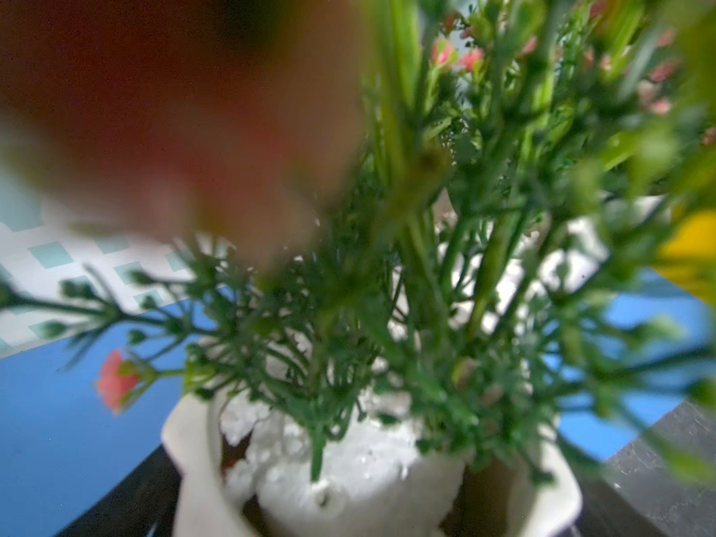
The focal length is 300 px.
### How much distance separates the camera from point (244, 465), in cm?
Around 7.9 cm

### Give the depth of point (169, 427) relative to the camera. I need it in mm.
Around 72 mm

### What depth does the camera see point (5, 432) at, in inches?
Around 6.5 in

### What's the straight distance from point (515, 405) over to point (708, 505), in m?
Around 0.362 m

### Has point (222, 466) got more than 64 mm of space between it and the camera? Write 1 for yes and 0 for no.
1

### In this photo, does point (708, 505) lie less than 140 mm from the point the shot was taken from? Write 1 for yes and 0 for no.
0

